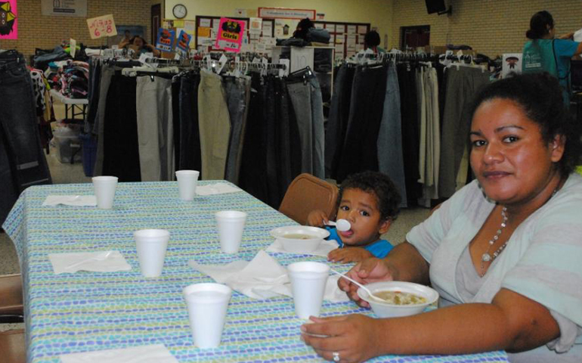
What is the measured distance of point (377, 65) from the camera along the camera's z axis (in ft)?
17.9

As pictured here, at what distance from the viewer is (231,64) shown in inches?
212

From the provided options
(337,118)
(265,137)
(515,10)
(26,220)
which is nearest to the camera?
(26,220)

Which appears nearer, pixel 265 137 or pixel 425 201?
pixel 265 137

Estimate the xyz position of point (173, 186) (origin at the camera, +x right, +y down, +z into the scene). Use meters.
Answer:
(-0.53, 0.02, 2.90)

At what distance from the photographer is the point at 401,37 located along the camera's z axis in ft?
52.7

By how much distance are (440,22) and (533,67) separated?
28.3ft

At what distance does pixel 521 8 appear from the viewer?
12.2 meters

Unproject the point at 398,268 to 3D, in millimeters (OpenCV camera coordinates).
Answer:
(294, 236, 1762)

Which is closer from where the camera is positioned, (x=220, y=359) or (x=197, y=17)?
(x=220, y=359)

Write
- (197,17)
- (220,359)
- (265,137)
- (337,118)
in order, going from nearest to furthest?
(220,359)
(265,137)
(337,118)
(197,17)

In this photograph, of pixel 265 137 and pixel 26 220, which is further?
pixel 265 137

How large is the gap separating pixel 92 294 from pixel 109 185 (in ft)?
3.09

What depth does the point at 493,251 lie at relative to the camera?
157 cm

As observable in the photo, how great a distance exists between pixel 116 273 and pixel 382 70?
402 cm

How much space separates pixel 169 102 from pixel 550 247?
3.77m

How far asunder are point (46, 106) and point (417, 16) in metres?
10.4

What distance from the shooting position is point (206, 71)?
4.66 meters

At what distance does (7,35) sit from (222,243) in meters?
6.75

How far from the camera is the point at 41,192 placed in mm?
2693

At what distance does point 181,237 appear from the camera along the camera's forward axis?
2027 millimetres

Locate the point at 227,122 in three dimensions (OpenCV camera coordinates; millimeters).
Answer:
(-457, -425, 4625)

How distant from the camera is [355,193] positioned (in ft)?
7.95
